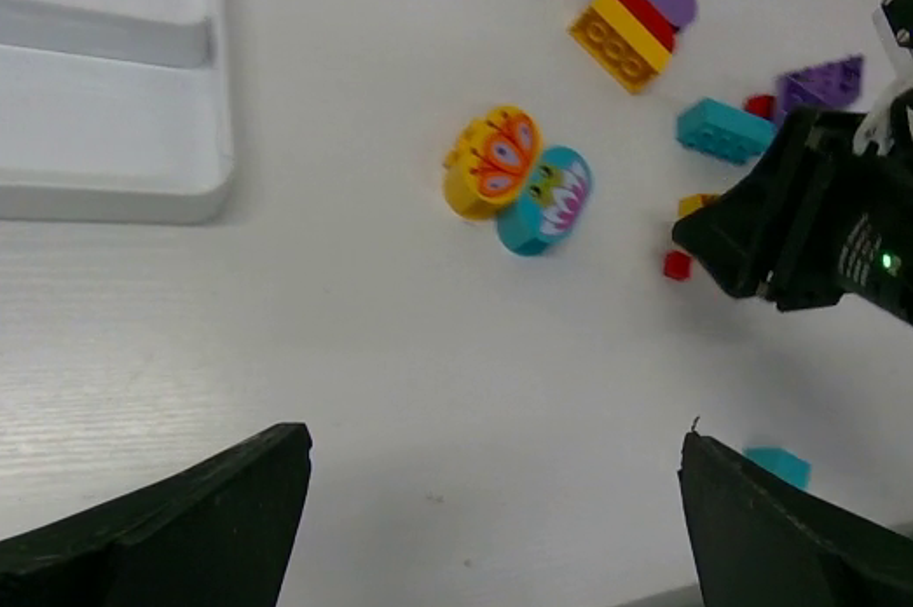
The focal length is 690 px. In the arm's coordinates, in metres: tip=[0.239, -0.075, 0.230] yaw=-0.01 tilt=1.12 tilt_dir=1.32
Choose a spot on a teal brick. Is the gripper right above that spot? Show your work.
Teal brick: pixel (725, 128)
Where the gripper would land: (313, 468)
Error right in the image ≈ 0.252 m
Error up in the image ≈ 0.233 m
Image right, in the arm's axes = (cos(yaw), sin(yaw)) = (cos(-0.01), sin(-0.01)) = (1.000, -0.010)
Image up, in the arm's axes = (-sin(yaw), cos(yaw)) = (0.010, 1.000)
Move = error right · image right + error up · image up = 0.252 · (1.000, -0.010) + 0.233 · (0.010, 1.000) = (0.254, 0.230) m
New position = tip + move = (0.239, -0.075) + (0.254, 0.230) = (0.493, 0.155) m
Length of the move = √(0.254² + 0.230²) = 0.343 m
Lined up (within 0.02 m)? 0.343 ≥ 0.02, so no
